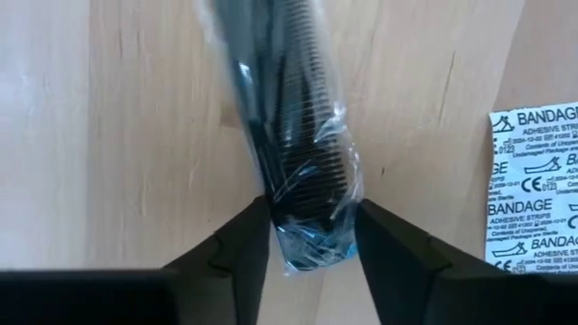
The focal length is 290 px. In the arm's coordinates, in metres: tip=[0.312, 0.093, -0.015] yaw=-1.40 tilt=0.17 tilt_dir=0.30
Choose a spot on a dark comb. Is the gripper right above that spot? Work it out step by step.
Dark comb: at (302, 153)
Going straight down, the gripper lands at: (316, 210)
Gap right in the image ≈ -0.005 m
Gap up in the image ≈ 0.023 m
Image right, in the arm's axes = (cos(yaw), sin(yaw)) = (cos(-1.40), sin(-1.40)) = (0.170, -0.985)
Image up, in the arm's axes = (-sin(yaw), cos(yaw)) = (0.985, 0.170)
Move = gap right × image right + gap up × image up = -0.005 × (0.170, -0.985) + 0.023 × (0.985, 0.170) = (0.022, 0.009) m
Goal = tip + move = (0.312, 0.093) + (0.022, 0.009) = (0.334, 0.102) m
Length of the move = √(0.022² + 0.009²) = 0.024 m
Lined up (within 0.02 m)? 0.024 ≥ 0.02, so no
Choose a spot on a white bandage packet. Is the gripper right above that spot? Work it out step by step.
White bandage packet: at (533, 181)
Going straight down, the gripper lands at: (316, 210)
Gap right in the image ≈ 0.080 m
Gap up in the image ≈ 0.011 m
Image right, in the arm's axes = (cos(yaw), sin(yaw)) = (cos(-1.40), sin(-1.40)) = (0.170, -0.985)
Image up, in the arm's axes = (-sin(yaw), cos(yaw)) = (0.985, 0.170)
Move = gap right × image right + gap up × image up = 0.080 × (0.170, -0.985) + 0.011 × (0.985, 0.170) = (0.024, -0.077) m
Goal = tip + move = (0.312, 0.093) + (0.024, -0.077) = (0.336, 0.016) m
Length of the move = √(0.024² + (-0.077)²) = 0.081 m
Lined up (within 0.02 m)? 0.081 ≥ 0.02, so no
